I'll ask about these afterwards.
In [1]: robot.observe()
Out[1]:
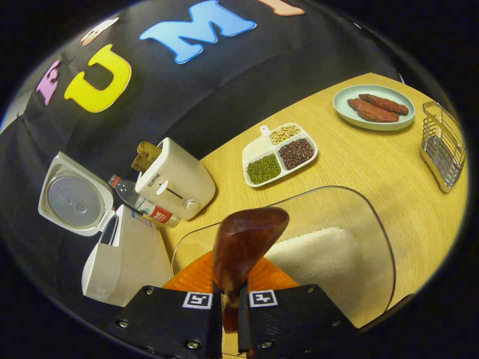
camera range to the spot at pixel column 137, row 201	29.7 centimeters
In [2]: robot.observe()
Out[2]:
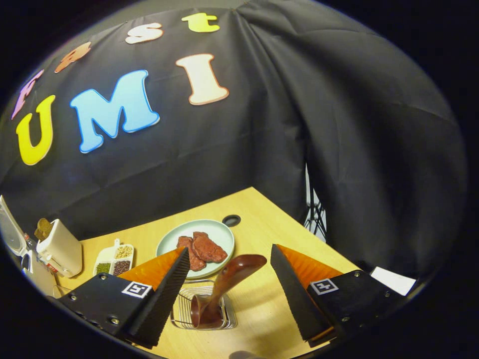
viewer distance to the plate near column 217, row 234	36.7 centimeters
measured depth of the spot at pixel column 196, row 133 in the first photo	55.0 centimeters
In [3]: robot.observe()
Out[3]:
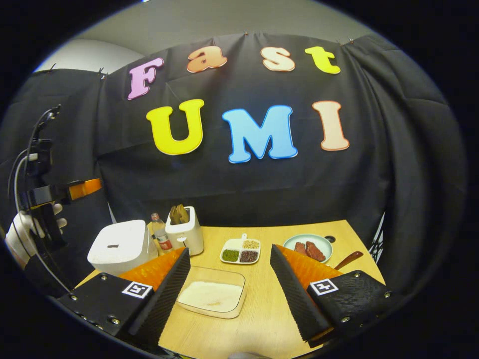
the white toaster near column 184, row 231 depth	50.8 centimeters
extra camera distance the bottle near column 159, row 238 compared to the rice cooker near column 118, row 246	13.6 centimeters
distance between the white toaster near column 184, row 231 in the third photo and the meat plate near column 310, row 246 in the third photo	46.9 centimeters
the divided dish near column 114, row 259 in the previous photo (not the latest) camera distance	29.2 centimeters
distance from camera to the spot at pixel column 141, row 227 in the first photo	27.7 centimeters
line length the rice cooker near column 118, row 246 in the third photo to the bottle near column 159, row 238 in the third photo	17.4 centimeters
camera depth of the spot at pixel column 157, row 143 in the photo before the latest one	53.1 centimeters
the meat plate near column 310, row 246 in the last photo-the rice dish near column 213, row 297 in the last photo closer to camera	the rice dish
